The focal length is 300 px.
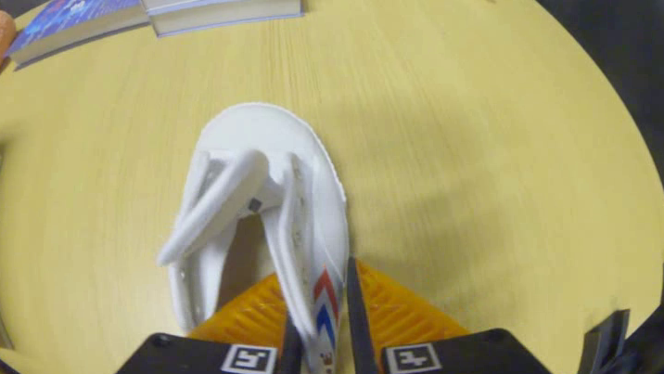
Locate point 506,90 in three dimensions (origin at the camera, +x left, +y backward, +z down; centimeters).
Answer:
(-17.6, -25.5, -10.6)

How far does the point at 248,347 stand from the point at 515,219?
206 millimetres

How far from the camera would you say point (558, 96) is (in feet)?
0.85

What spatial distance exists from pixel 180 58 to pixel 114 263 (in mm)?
221

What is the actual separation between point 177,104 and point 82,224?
0.14 m

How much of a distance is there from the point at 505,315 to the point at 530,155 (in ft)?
0.51

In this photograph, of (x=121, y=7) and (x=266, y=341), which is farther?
(x=121, y=7)

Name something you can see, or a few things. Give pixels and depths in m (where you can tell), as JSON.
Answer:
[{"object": "pale wooden table", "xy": [474, 132], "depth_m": 0.231}, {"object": "white shoe", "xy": [279, 197]}, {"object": "flat book", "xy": [80, 16]}]

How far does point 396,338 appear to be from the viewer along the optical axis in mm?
88

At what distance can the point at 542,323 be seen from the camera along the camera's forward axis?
0.547ft

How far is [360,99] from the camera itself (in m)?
0.24

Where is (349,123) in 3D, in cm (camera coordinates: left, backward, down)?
(-1.3, -22.7, -5.5)

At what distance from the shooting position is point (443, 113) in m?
0.24

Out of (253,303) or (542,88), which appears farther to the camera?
(542,88)

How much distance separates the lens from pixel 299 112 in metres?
0.23

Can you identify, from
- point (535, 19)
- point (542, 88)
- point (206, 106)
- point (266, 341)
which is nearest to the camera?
point (266, 341)

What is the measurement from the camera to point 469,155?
22.2 centimetres

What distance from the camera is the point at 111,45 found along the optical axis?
10.07 inches
